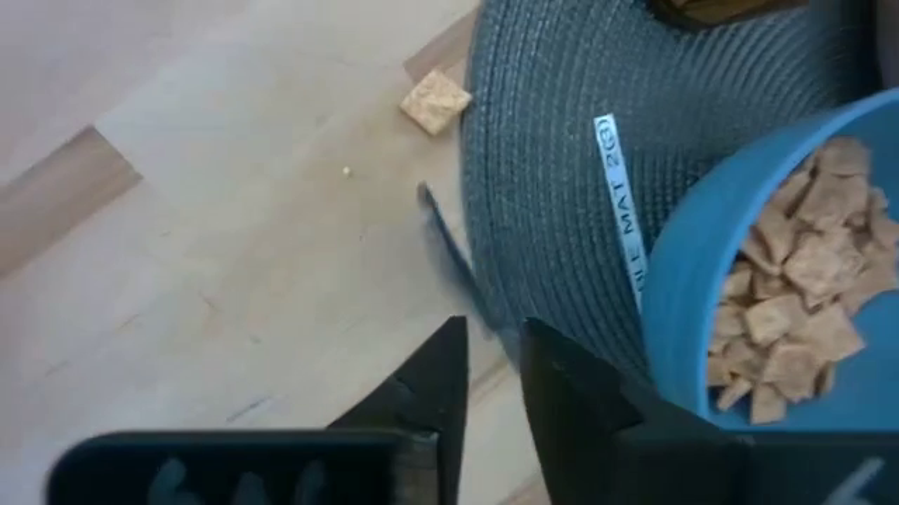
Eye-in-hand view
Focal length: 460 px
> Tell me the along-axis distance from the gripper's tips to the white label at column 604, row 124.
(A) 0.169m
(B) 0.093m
B
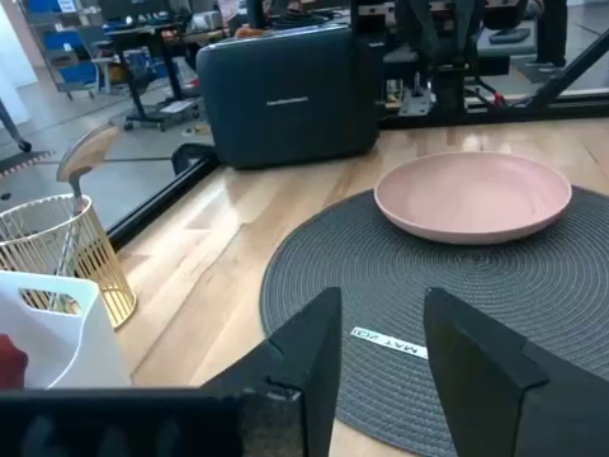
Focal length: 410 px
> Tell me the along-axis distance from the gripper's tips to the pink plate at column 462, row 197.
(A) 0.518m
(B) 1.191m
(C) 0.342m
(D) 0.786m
C
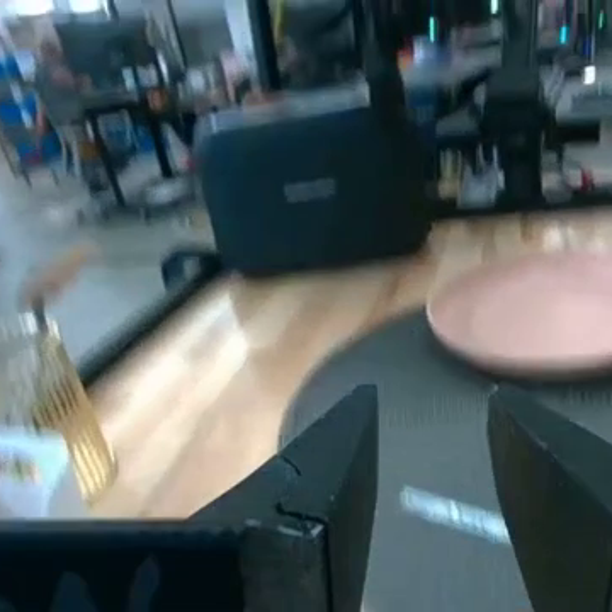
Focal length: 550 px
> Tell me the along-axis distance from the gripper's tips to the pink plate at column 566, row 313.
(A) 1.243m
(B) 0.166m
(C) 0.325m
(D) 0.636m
C
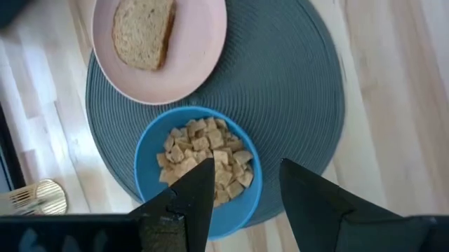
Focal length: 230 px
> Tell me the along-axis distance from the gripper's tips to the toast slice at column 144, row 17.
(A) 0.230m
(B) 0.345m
A
